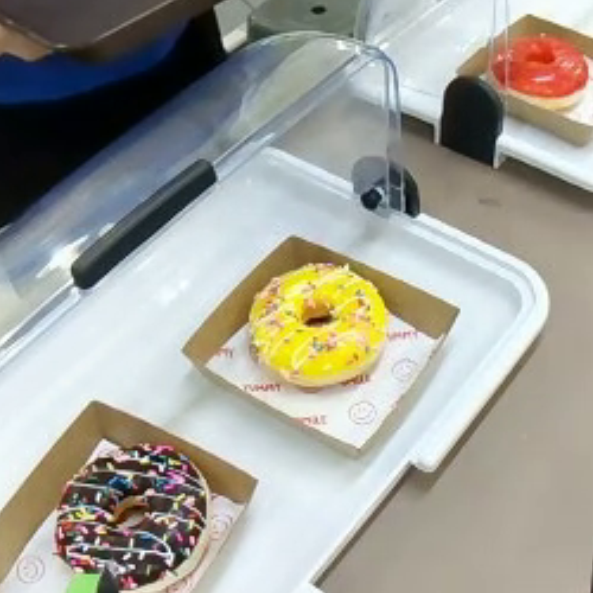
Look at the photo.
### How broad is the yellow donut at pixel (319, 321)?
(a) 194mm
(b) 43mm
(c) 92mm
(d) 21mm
c

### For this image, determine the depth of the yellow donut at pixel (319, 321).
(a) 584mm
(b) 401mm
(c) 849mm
a

